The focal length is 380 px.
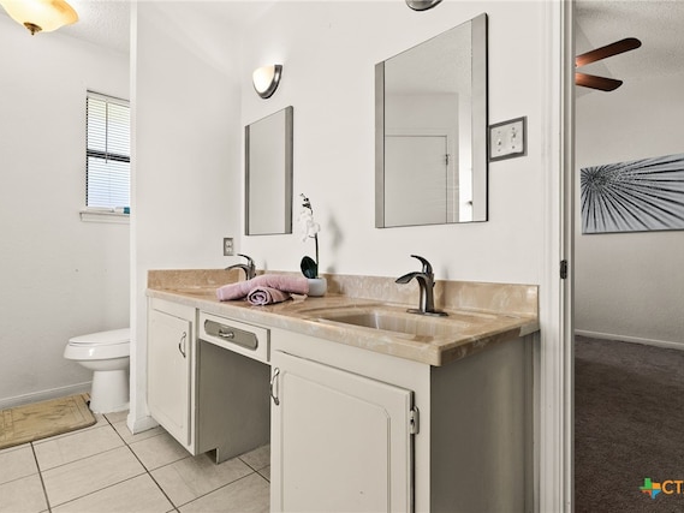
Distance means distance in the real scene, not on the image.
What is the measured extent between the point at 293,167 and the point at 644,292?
3976mm

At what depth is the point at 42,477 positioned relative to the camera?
1700 millimetres

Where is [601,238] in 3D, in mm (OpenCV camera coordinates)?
(2961, -206, 4197)

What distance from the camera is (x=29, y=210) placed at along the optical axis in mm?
2516

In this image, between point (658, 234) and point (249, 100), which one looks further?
point (658, 234)

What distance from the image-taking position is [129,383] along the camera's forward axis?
2.48 metres

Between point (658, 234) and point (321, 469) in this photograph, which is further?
point (658, 234)

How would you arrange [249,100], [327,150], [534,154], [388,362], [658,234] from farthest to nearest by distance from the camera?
[658,234], [249,100], [327,150], [534,154], [388,362]

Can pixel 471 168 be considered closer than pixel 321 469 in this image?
No

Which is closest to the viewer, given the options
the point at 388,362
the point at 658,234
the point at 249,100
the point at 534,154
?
the point at 388,362

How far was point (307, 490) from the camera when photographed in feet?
3.56

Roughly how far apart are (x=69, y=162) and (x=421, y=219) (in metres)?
2.51

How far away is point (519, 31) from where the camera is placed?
1.18m

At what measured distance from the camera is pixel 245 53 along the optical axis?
8.30 ft

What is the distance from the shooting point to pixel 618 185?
4.00 metres

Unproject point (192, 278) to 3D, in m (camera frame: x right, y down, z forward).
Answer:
(-0.91, 0.13, 2.36)

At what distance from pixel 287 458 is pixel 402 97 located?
1.39 meters

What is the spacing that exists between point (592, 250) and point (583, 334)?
1008 mm

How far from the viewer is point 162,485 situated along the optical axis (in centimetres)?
163

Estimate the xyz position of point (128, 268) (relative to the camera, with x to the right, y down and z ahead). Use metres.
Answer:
(-1.60, 0.09, 2.92)

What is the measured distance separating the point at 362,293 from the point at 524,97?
3.20 ft

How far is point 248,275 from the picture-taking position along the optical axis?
2.20 metres

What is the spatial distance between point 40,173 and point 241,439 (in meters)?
2.15
